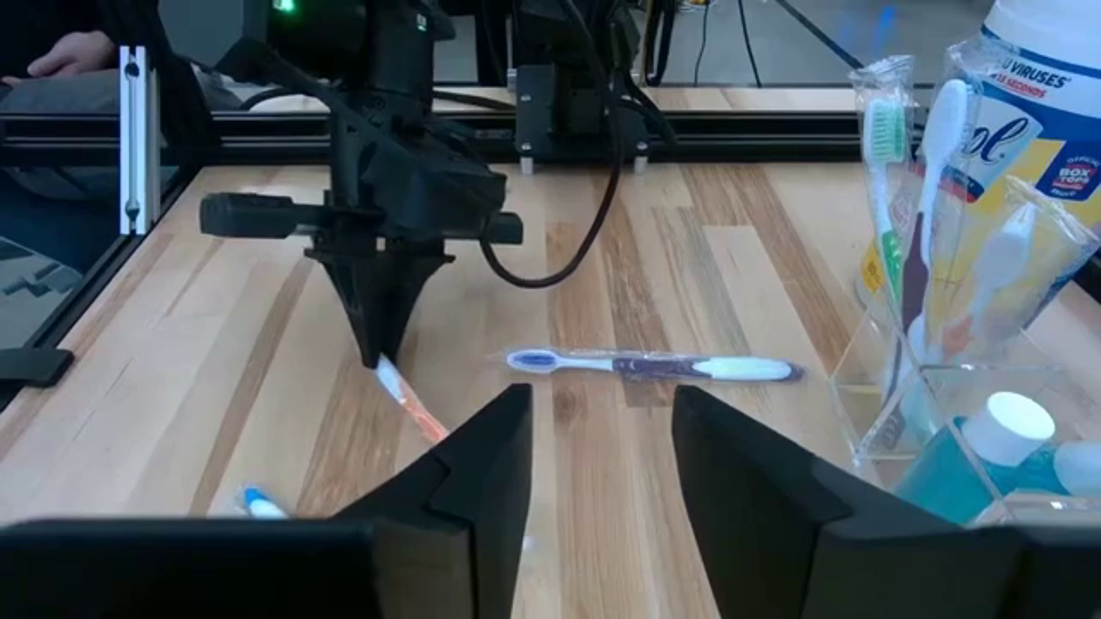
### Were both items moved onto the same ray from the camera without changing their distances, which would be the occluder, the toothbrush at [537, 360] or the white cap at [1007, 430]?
the white cap

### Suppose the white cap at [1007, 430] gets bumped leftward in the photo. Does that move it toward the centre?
yes

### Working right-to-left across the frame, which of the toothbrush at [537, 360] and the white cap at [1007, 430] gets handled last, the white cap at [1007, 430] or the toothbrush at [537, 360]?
the toothbrush

